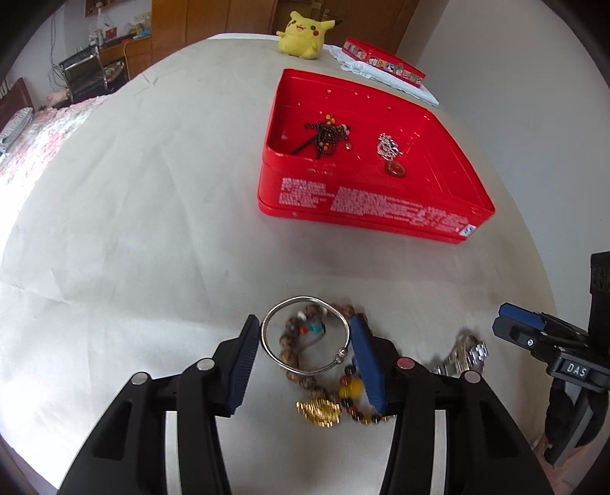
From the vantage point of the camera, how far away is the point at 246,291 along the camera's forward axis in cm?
16.6

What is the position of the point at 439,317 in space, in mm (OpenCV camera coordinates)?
(128, 56, 192)

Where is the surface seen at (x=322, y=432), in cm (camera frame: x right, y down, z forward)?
(1.2, 11.9, 12.8)

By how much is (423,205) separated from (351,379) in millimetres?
157

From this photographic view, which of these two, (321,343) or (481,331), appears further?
(481,331)

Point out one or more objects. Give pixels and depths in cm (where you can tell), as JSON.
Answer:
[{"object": "silver chain", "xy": [389, 146]}, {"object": "white towel", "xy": [389, 78], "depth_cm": 51.5}, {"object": "brown ring", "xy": [395, 168]}, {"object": "gold charm", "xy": [319, 412], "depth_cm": 13.0}, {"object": "bead bracelets", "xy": [288, 354]}, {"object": "dark bead string", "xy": [328, 136]}]

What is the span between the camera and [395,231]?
222 millimetres

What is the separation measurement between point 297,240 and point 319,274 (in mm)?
35

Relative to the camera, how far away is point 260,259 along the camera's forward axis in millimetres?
180

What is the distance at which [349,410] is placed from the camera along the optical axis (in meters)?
0.13

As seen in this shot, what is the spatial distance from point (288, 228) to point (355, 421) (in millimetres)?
165

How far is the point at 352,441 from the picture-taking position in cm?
12.7

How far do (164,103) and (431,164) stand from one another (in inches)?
17.51

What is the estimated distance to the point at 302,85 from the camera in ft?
0.90

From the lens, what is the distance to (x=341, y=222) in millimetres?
211

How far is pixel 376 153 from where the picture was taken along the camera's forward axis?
0.29 meters

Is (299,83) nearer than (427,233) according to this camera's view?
No

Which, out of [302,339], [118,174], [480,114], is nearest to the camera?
[302,339]
